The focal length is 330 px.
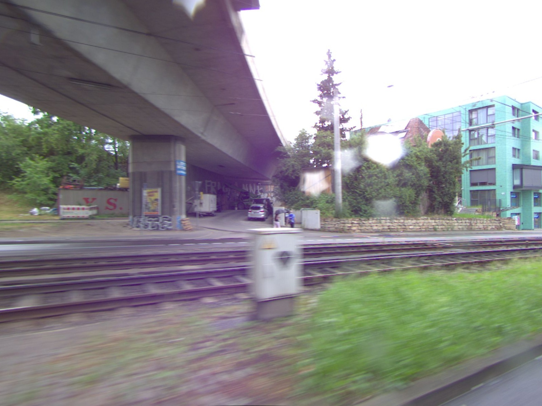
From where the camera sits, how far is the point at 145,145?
76.2 feet

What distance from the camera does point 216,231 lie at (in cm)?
2246

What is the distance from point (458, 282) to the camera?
6011 millimetres

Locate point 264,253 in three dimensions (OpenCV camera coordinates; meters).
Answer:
(-0.09, 0.61, 4.22)

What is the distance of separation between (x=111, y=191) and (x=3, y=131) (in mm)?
17723

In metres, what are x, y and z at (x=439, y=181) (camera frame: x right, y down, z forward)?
(17.11, -2.05, 35.06)

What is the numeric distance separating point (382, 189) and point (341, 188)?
3577mm

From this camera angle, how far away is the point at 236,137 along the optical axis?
32.7 m

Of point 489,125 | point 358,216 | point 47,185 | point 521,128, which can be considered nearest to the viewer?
point 358,216

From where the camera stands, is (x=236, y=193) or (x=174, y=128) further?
(x=236, y=193)

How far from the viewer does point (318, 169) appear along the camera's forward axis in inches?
1357

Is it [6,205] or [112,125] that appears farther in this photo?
[6,205]

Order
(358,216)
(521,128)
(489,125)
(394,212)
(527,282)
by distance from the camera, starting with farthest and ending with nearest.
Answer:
(521,128)
(489,125)
(394,212)
(358,216)
(527,282)

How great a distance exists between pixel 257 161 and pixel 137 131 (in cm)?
2429

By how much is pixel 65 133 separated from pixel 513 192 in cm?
6221

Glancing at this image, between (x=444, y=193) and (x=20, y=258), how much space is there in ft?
119

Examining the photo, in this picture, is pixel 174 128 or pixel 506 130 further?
pixel 506 130

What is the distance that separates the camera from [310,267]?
28.4ft

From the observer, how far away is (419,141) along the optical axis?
1440 inches

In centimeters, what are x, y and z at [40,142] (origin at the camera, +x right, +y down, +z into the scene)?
(-2976, -754, 4146)

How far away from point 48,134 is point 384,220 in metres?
36.9

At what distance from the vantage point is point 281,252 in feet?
14.3

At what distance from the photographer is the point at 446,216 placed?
3445 cm
